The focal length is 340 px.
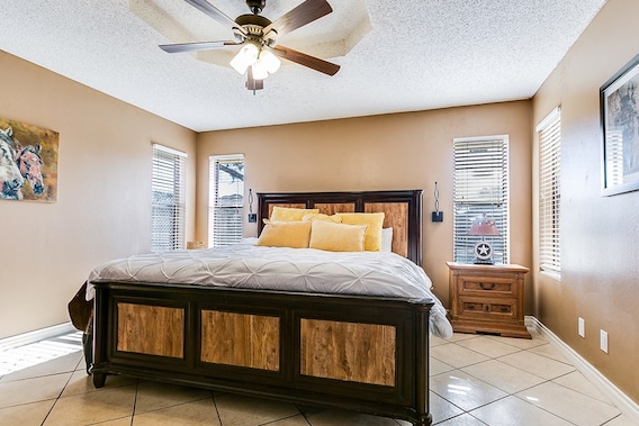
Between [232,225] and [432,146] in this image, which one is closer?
[432,146]

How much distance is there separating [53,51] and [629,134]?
446 centimetres

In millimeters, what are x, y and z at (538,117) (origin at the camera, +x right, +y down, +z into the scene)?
(2444, -1063, 3716)

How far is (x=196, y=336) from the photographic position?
2158 mm

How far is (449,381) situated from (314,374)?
1.15m

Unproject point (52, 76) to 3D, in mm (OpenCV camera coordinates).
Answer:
(-2677, -1363, 3527)

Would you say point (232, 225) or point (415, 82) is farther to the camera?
point (232, 225)

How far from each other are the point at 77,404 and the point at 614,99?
390cm

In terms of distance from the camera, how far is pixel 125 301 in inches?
91.5

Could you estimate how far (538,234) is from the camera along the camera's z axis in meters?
3.70

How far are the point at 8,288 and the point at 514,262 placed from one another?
5.21 metres

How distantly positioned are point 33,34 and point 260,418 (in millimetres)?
3420

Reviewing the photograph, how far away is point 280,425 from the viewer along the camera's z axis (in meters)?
1.89

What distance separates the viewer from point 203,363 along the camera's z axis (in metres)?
2.14

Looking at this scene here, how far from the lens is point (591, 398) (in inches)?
83.5

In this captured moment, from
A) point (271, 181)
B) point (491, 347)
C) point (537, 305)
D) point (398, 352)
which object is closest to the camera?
point (398, 352)

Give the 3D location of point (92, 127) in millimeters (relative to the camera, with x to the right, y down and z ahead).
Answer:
(-2550, -960, 3931)

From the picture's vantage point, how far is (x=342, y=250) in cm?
338

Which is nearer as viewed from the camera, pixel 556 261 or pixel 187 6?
pixel 187 6

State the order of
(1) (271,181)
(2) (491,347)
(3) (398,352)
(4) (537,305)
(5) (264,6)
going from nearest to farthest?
(3) (398,352), (5) (264,6), (2) (491,347), (4) (537,305), (1) (271,181)

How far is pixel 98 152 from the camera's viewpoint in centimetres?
399

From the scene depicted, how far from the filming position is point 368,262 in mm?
2200

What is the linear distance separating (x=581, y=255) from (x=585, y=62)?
59.3 inches
